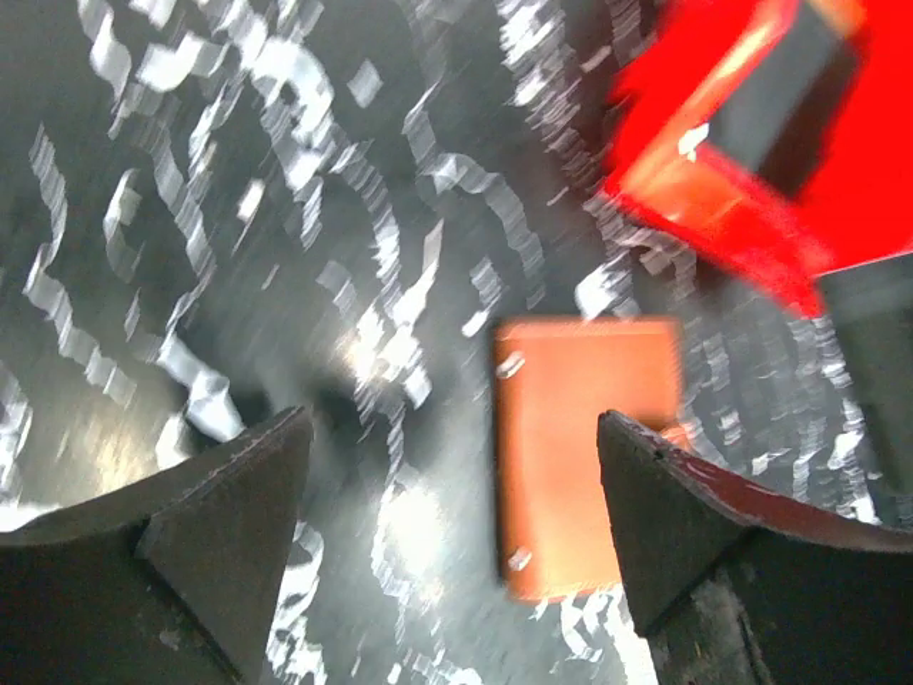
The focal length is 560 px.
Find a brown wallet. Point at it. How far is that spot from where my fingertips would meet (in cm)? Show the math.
Where the fingertips would meet: pixel (451, 420), depth ≈ 14.9 cm
Brown wallet: pixel (565, 371), depth ≈ 21.8 cm
Forward = object depth − fingertip depth = 21.8 − 14.9 = 6.9 cm
Right of the fingertips ≈ 4.4 cm
Down from the fingertips ≈ -1.0 cm
Total distance = √(forward² + right² + down²) = √(6.9² + 4.4² + (-1.0)²) = 8.2 cm
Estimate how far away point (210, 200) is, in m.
0.18
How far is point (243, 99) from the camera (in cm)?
18.7
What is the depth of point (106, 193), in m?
0.17
